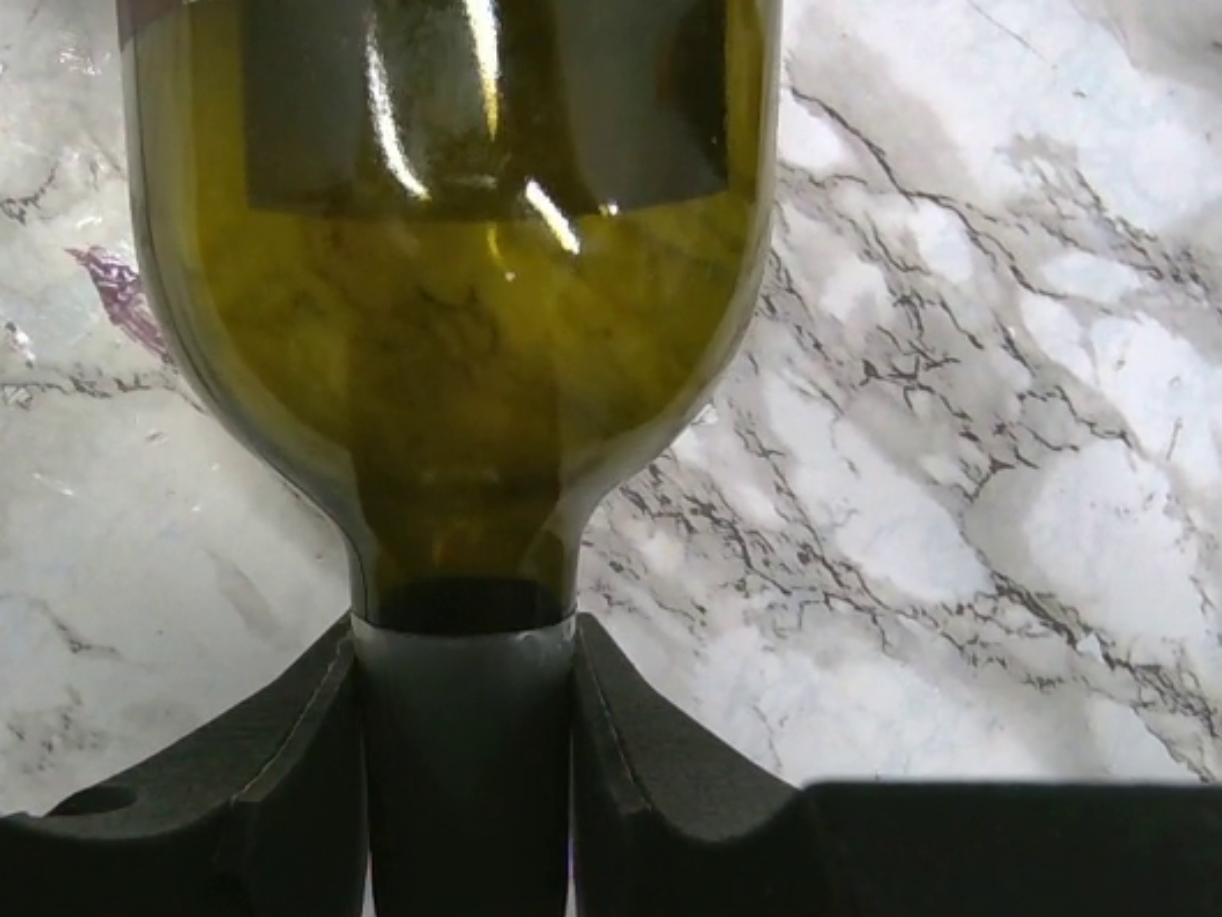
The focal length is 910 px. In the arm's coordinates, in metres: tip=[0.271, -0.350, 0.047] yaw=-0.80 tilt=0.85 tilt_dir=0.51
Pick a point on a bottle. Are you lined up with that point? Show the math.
Bottle: pixel (451, 192)
Where the gripper would land if it went straight down: (473, 631)
Gap right in the image: about -0.014 m
Gap up in the image: about 0.056 m
Image right, in the arm's axes = (cos(yaw), sin(yaw)) = (cos(-0.80), sin(-0.80)) = (0.697, -0.717)
Image up, in the arm's axes = (-sin(yaw), cos(yaw)) = (0.717, 0.697)
Move = gap right * image right + gap up * image up = -0.014 * (0.697, -0.717) + 0.056 * (0.717, 0.697) = (0.030, 0.049) m
New position = tip + move = (0.271, -0.350) + (0.030, 0.049) = (0.301, -0.301) m
Length of the move = sqrt(0.030^2 + 0.049^2) = 0.057 m
Lined up (within 0.02 m)? 0.057 >= 0.02, so no
